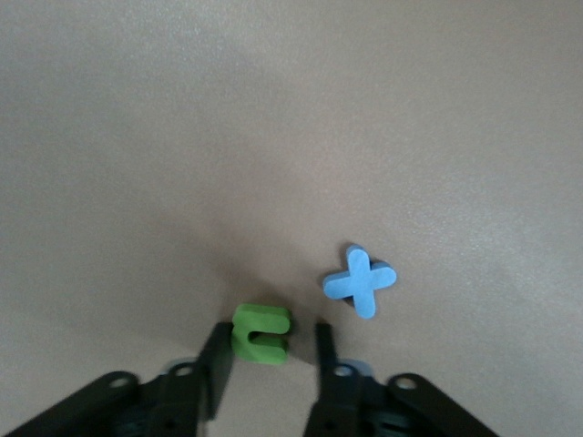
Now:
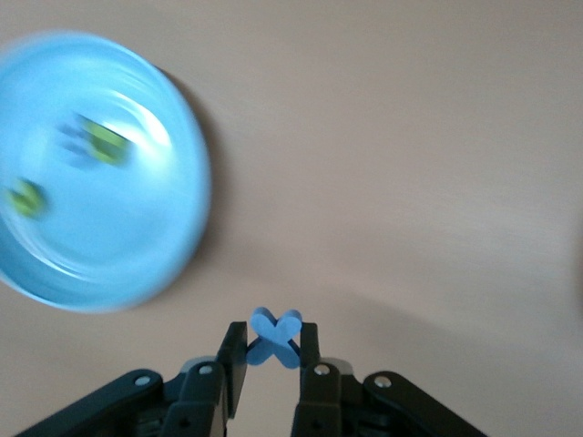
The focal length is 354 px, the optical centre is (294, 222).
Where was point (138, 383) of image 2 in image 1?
on the gripper
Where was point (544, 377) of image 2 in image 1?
[552, 64]
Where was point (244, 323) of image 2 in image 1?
on the gripper
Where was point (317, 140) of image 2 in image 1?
out of view
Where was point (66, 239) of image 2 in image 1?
out of view
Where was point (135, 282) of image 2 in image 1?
out of view
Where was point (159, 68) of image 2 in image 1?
out of view
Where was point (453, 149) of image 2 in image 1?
out of view
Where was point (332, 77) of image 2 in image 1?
out of view
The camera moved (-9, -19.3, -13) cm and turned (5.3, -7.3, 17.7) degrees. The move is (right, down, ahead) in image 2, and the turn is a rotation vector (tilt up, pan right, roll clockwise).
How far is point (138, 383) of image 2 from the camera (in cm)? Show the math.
Match in image 1: it moves with the camera, so can't triangulate
Estimated depth ≈ 10.8 cm
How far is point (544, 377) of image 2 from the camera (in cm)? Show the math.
Match in image 1: (552, 64)
Lens distortion: small
Corrected for the turn = (552, 64) rotated by (-5.3, 7.3, -17.7) degrees = (551, 8)
Parallax in y = 8 − 377 = -369 px
Pixels from centre = 8 − 222 = -214 px
Depth = (focal length × move down − pixels from centre × move ahead) ÷ parallax = (354 × (-19.3) − (-214) × (-13)) ÷ (-369) = (-6832.2 − 2782) ÷ (-369) = -9614.2 ÷ (-369) = 26.1 cm
